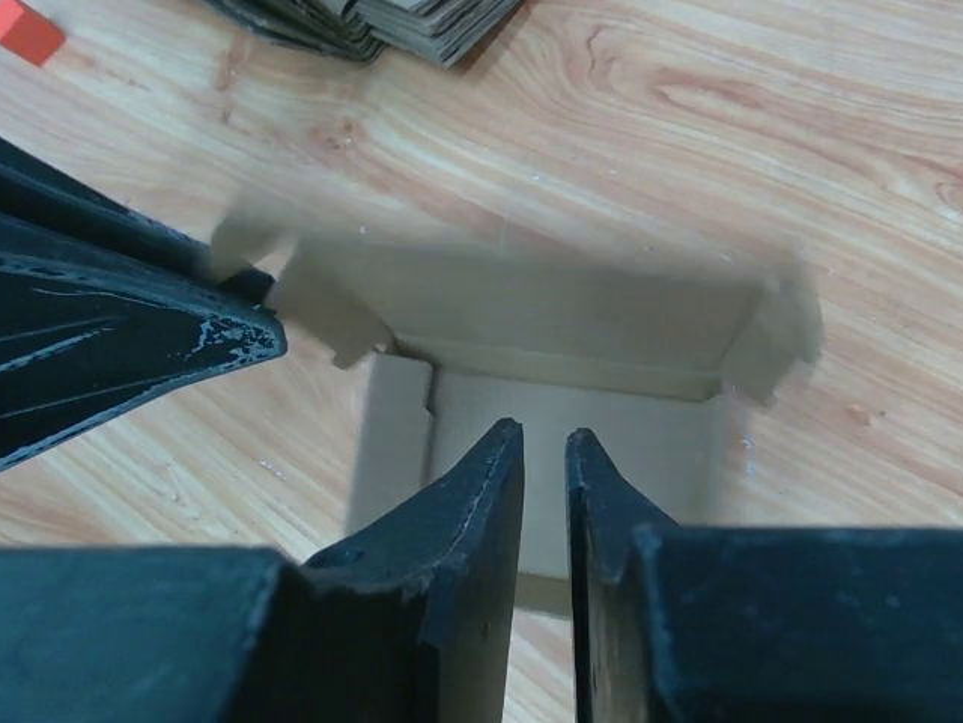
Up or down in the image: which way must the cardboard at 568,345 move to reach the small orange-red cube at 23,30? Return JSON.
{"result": "up"}

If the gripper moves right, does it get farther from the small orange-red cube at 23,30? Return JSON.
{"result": true}

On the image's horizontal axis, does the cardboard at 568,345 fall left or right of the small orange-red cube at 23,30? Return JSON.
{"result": "right"}

